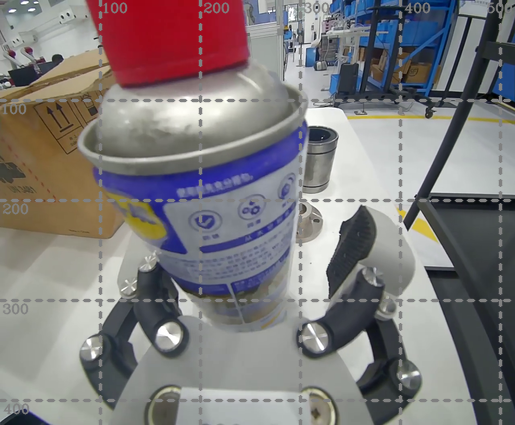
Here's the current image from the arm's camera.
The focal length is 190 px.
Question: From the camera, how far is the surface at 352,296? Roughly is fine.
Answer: approximately 3 inches

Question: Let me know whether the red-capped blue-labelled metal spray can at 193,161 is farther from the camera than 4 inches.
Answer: no

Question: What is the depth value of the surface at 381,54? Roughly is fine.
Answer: approximately 94 inches

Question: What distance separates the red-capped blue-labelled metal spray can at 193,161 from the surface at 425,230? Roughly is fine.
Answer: approximately 51 inches

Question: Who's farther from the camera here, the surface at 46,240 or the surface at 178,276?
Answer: the surface at 46,240

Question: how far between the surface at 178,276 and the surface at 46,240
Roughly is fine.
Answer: approximately 12 inches

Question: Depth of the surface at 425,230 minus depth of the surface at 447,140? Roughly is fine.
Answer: approximately 22 inches

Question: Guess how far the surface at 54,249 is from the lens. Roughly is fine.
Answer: approximately 9 inches

